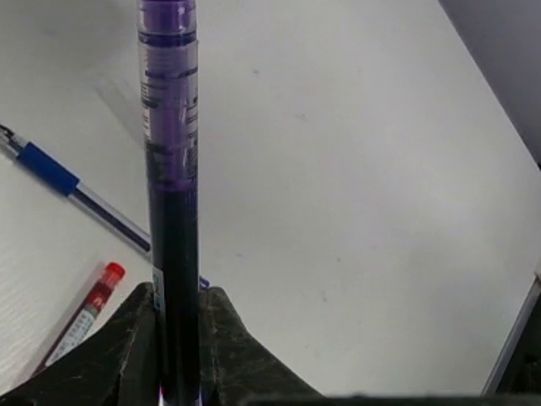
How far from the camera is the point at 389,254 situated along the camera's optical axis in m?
0.410

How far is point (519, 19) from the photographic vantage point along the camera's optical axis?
631 millimetres

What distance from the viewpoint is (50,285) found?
0.796 ft

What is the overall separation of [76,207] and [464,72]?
0.449 metres

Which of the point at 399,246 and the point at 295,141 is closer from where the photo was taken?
the point at 295,141

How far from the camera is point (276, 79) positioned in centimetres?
39.5

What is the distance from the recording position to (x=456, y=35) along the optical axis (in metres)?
0.608

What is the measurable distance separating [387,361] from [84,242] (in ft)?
0.698

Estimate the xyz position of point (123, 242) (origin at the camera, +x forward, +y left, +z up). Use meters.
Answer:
(0.274, 0.072, -0.019)

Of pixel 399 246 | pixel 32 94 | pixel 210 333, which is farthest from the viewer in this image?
pixel 399 246

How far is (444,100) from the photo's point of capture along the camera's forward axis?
0.545 meters

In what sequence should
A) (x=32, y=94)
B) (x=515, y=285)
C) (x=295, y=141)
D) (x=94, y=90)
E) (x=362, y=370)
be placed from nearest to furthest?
(x=32, y=94) → (x=94, y=90) → (x=362, y=370) → (x=295, y=141) → (x=515, y=285)

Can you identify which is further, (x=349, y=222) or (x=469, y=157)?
(x=469, y=157)

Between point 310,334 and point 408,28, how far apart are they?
33.2cm

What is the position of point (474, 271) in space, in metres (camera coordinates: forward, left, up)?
(0.476, -0.161, -0.056)

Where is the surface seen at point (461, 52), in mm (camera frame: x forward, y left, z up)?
(603, -187, 149)

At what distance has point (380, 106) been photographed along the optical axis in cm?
46.9

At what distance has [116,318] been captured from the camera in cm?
11.1

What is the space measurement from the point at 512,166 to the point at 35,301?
49.2 cm

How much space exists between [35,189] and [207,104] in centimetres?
12.6

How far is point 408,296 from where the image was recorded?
40.9 cm

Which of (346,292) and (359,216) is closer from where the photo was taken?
(346,292)

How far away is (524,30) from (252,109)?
396 millimetres
